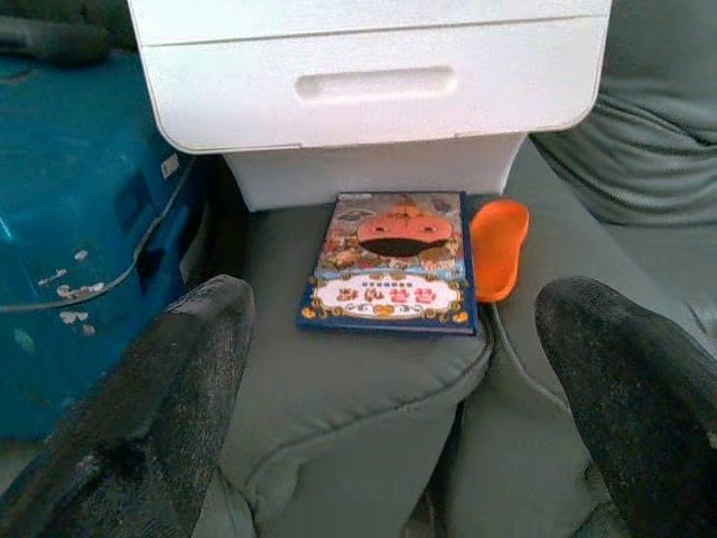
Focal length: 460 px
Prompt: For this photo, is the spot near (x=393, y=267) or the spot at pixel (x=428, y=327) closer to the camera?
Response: spot at pixel (x=428, y=327)

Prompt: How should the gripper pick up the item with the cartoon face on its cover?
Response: Grip it gently by its opposite edges and lift it slowly so the cover isn't bent or scratched.

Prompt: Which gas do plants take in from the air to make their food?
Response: Carbon dioxide

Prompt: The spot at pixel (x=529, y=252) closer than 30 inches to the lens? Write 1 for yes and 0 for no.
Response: 1

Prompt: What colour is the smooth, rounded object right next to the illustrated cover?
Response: Orange

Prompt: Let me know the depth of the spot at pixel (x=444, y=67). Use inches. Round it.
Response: 14

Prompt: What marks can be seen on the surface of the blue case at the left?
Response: Pale scuffs and worn patches

